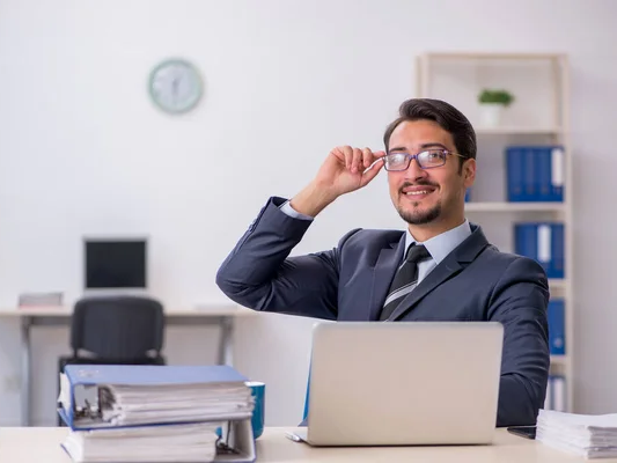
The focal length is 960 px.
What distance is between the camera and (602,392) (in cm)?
564

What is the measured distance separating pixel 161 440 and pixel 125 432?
0.19 feet

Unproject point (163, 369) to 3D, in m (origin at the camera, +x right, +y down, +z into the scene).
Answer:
(-0.25, 0.24, 1.67)

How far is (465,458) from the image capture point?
1.59m

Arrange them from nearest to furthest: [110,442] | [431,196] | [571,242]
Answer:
[110,442] → [431,196] → [571,242]

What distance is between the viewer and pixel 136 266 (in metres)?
5.35

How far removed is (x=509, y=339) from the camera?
2.11m

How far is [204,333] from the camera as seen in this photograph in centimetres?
557

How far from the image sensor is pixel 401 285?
7.73ft

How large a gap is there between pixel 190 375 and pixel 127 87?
4.14 meters

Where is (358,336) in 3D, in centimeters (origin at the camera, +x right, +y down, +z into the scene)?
(8, 17, 159)

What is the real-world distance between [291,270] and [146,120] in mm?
3173

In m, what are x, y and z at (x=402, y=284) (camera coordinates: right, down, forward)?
(0.23, 0.13, 2.35)

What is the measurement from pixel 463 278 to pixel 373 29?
11.7ft

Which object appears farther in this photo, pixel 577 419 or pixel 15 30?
pixel 15 30

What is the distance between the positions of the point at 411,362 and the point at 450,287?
67 centimetres

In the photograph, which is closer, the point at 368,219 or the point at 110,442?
the point at 110,442

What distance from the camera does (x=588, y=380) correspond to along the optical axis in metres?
5.64

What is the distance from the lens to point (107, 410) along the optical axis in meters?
1.53

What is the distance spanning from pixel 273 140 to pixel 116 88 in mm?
949

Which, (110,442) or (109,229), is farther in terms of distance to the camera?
(109,229)

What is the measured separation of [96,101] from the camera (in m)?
5.51

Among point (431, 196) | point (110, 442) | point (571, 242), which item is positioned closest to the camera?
point (110, 442)
